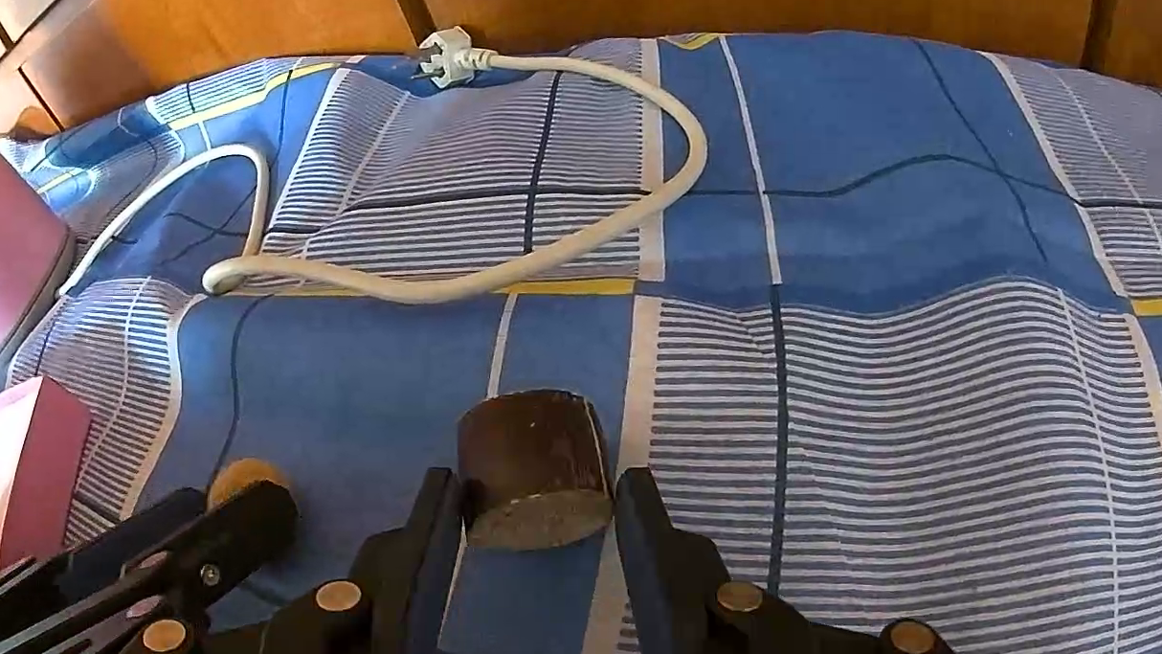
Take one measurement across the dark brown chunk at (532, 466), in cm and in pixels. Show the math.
Physical span ≈ 3.5 cm
Edges: (523, 392), (544, 549)
Span in the image = √((544 − 523)² + (549 − 392)²) = 158 px
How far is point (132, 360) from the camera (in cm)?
20.9
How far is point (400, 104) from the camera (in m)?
0.286
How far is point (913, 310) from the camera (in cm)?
13.8
